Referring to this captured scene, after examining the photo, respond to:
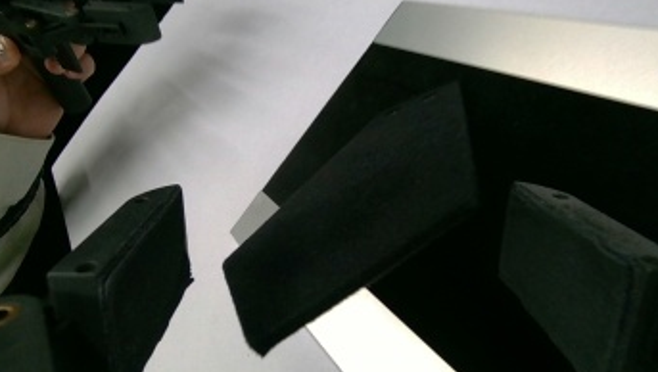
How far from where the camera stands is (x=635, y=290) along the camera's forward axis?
61 millimetres

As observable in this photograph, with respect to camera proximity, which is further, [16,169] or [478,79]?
[16,169]

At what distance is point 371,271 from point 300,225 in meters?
0.04

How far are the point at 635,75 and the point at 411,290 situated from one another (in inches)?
4.11

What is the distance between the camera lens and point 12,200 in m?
0.31

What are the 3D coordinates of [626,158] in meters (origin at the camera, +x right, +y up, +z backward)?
(0.091, 0.009, -0.132)

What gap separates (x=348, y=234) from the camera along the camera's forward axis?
0.09 meters

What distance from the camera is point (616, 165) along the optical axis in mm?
132

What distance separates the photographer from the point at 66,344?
0.06 m

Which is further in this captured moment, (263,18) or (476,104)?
(263,18)

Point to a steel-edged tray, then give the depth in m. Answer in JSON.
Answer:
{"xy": [553, 52], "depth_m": 0.163}

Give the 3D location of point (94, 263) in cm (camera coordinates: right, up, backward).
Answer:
(-3.7, -1.2, -6.3)

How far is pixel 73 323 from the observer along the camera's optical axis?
2.41 inches

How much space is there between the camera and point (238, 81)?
30.0cm

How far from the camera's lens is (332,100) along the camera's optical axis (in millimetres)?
224

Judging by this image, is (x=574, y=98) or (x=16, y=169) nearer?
(x=574, y=98)

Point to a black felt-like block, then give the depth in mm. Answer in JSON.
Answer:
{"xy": [353, 213], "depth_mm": 97}

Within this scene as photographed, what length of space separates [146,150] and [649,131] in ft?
1.05

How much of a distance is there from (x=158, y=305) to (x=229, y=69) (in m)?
0.27
